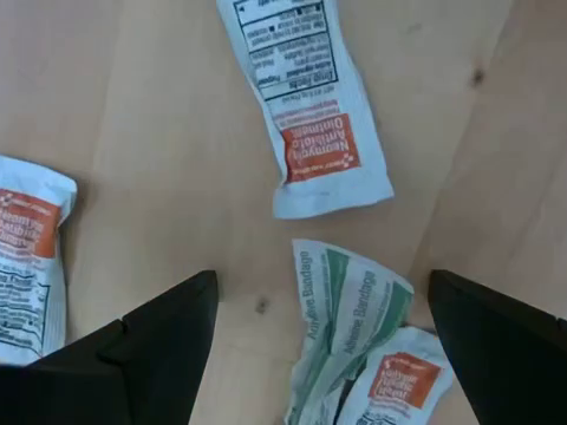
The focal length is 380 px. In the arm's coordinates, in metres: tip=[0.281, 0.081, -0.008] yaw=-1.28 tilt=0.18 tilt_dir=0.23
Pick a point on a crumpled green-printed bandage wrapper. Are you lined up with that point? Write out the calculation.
Crumpled green-printed bandage wrapper: pixel (344, 309)
Where the gripper would land: (320, 283)
Offset right in the image ≈ 0.006 m
Offset up in the image ≈ -0.007 m
Image right, in the arm's axes = (cos(yaw), sin(yaw)) = (cos(-1.28), sin(-1.28)) = (0.287, -0.958)
Image up, in the arm's axes = (-sin(yaw), cos(yaw)) = (0.958, 0.287)
Move = offset right × image right + offset up × image up = 0.006 × (0.287, -0.958) + (-0.007) × (0.958, 0.287) = (-0.005, -0.008) m
New position = tip + move = (0.281, 0.081) + (-0.005, -0.008) = (0.276, 0.073) m
Distance to move = √((-0.005)² + (-0.008)²) = 0.009 m
Lined up (within 0.02 m)? 0.009 < 0.02, so yes
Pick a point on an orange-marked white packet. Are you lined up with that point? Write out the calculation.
Orange-marked white packet: pixel (410, 380)
Where the gripper would land: (320, 283)
Offset right in the image ≈ 0.026 m
Offset up in the image ≈ -0.029 m
Image right, in the arm's axes = (cos(yaw), sin(yaw)) = (cos(-1.28), sin(-1.28)) = (0.287, -0.958)
Image up, in the arm's axes = (-sin(yaw), cos(yaw)) = (0.958, 0.287)
Move = offset right × image right + offset up × image up = 0.026 × (0.287, -0.958) + (-0.029) × (0.958, 0.287) = (-0.020, -0.033) m
New position = tip + move = (0.281, 0.081) + (-0.020, -0.033) = (0.261, 0.048) m
Distance to move = √((-0.020)² + (-0.033)²) = 0.039 m
Lined up (within 0.02 m)? 0.039 ≥ 0.02, so no
